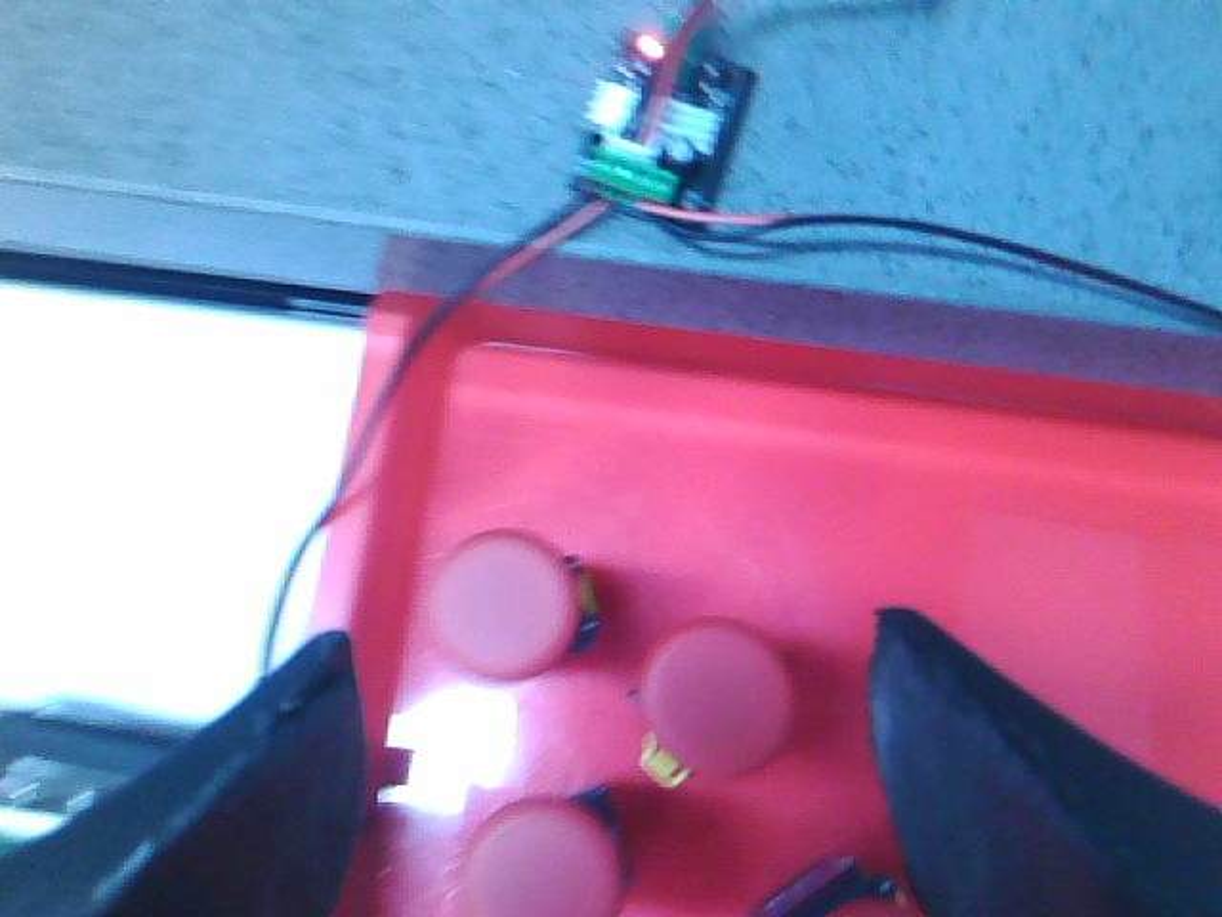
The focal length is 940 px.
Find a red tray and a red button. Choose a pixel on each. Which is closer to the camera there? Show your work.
Red tray: at (791, 488), depth ≈ 31.5 cm
Red button: at (541, 858), depth ≈ 21.4 cm
Comparison: 21.4 < 31.5
Closer to the camera: red button
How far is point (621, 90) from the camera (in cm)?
23.5
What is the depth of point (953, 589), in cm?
30.7
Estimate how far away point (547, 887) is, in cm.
21.3
